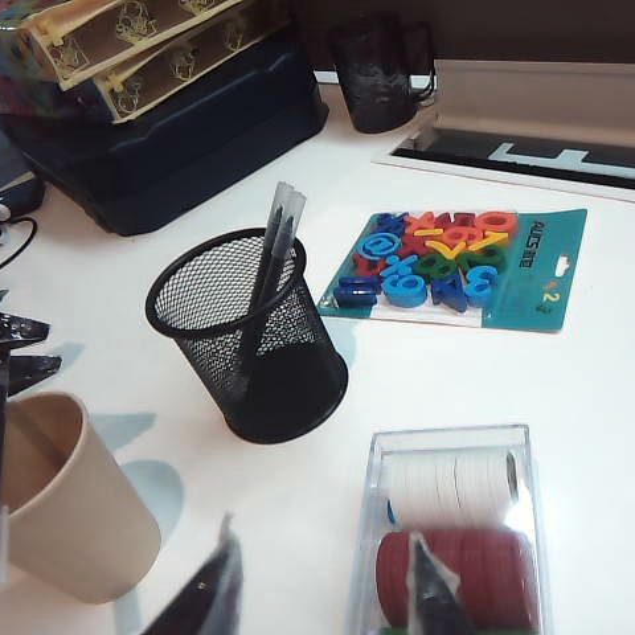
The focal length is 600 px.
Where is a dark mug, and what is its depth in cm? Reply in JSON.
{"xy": [375, 69], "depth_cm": 61.2}
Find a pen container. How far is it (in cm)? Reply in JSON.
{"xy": [269, 364], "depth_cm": 32.6}
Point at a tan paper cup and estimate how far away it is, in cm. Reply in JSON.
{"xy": [84, 532], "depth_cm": 27.3}
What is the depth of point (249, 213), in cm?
58.4
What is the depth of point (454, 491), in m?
0.265
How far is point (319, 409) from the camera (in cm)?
36.3
